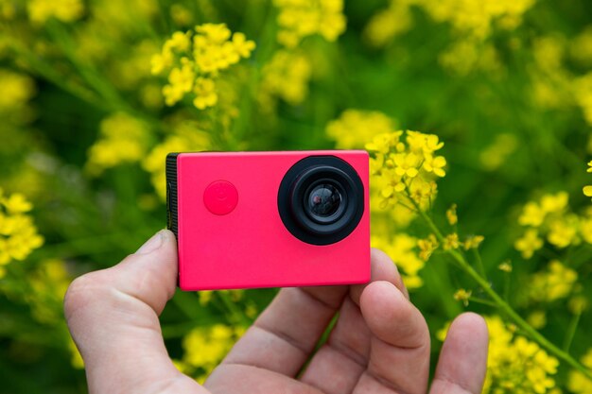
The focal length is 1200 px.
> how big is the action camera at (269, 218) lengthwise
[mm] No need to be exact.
60 mm
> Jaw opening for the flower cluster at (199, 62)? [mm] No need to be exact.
32 mm
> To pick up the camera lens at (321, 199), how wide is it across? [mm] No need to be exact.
26 mm
